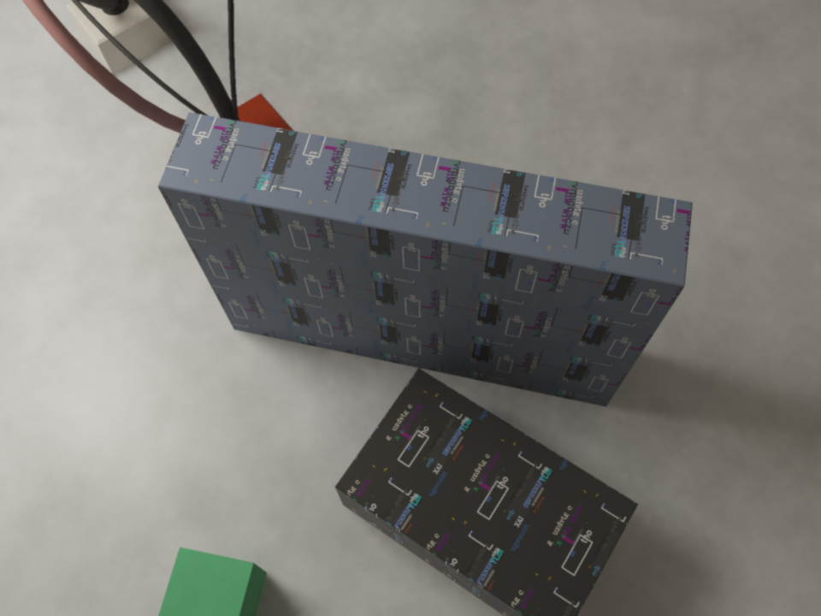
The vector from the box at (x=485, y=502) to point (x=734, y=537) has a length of 0.191 metres.
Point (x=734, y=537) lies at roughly 0.576 metres from the camera.
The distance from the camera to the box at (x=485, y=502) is 0.527 metres.
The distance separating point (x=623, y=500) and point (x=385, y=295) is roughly 0.203 metres.
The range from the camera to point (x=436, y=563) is 0.542 metres.
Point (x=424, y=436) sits 0.546 metres from the camera.
